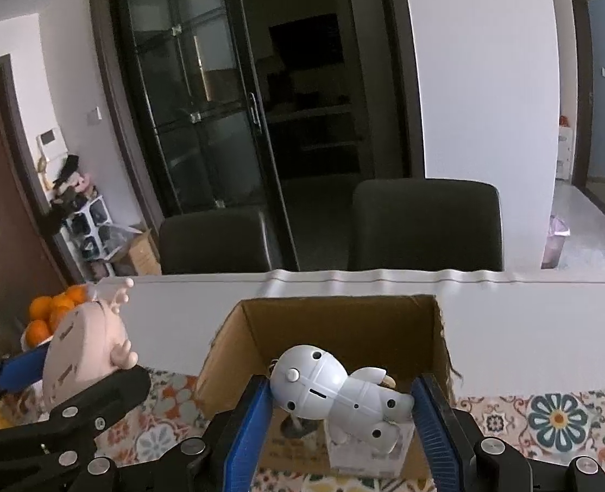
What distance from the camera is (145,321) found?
68.2 cm

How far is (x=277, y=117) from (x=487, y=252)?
2913 mm

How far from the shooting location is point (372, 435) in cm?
9.8

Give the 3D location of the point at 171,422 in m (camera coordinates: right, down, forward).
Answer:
(-0.209, 0.257, 0.432)

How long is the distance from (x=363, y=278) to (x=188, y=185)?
1.504 m

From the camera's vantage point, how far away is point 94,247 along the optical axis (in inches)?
73.19

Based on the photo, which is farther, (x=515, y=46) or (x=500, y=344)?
(x=515, y=46)

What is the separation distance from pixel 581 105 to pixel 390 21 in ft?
8.881

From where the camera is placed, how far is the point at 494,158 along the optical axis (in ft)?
3.960

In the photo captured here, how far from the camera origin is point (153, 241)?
198.0 cm

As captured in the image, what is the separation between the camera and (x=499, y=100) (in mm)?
1081

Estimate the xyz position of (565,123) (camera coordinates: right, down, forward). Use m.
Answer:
(2.680, -1.441, 2.567)

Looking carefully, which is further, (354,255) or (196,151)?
(196,151)

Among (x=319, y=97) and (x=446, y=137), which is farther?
(x=319, y=97)

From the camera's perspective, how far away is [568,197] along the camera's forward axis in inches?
95.45

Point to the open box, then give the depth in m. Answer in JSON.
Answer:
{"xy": [336, 323], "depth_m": 0.377}

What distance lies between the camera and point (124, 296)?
0.485ft

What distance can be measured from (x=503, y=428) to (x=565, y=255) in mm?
2022
